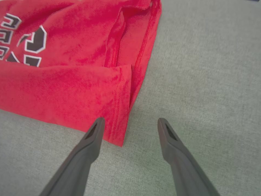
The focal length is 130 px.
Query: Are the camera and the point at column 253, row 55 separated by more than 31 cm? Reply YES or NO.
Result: NO
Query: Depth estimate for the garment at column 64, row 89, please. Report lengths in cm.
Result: 18.6
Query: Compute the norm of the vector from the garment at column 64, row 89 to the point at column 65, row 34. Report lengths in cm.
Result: 9.6
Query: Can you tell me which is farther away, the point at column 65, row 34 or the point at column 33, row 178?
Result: point at column 65, row 34
